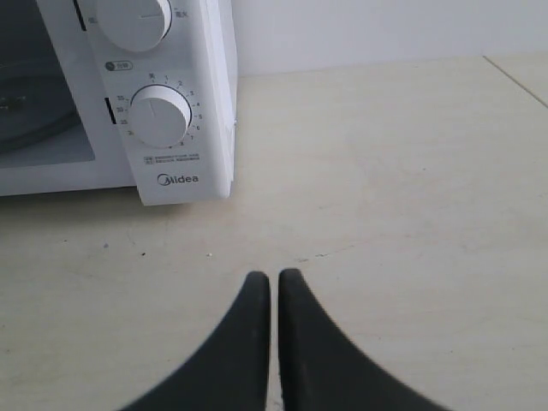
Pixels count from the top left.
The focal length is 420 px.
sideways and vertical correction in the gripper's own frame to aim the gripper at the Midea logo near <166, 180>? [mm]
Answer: 91 mm left, 49 mm down
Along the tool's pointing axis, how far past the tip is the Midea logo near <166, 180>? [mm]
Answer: 247 mm
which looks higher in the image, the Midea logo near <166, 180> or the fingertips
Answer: the Midea logo near <166, 180>
